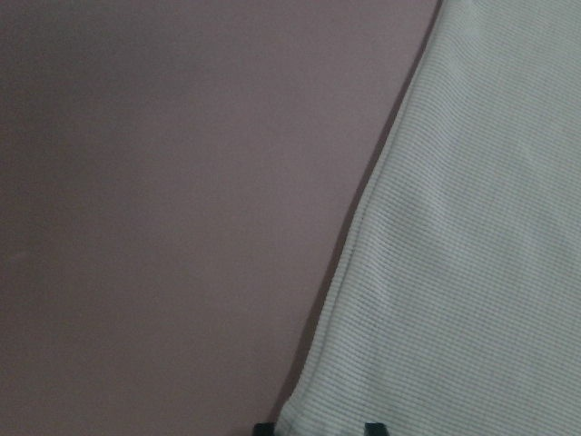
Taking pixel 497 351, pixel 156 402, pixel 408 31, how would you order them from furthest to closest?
pixel 408 31, pixel 497 351, pixel 156 402

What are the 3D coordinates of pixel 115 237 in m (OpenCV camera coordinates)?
(-0.068, 0.007, 0.165)

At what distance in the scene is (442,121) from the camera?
19.4cm

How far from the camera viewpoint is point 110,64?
17.6 cm

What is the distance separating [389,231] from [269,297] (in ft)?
0.191

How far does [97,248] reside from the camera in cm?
16.4

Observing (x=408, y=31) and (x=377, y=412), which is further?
(x=408, y=31)

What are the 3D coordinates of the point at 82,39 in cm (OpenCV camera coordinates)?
(-8.8, -7.6, 17.6)

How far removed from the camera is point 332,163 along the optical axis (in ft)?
0.601

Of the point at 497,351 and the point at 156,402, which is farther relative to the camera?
the point at 497,351

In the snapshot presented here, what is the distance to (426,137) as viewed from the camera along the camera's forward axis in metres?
0.191

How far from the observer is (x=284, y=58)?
0.616ft

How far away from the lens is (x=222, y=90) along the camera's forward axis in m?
0.181

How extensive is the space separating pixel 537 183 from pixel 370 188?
8.1cm

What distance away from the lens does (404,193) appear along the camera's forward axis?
184 millimetres

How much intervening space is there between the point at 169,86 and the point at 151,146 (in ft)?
0.090

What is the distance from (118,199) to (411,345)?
0.436 ft

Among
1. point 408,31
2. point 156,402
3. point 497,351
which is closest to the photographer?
point 156,402

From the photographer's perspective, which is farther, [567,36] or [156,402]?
[567,36]

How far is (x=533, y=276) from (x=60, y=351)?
19.7cm

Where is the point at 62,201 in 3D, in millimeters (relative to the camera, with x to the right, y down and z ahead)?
(-89, -8, 165)

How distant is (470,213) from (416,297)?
0.046 m

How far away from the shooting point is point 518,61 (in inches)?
8.08
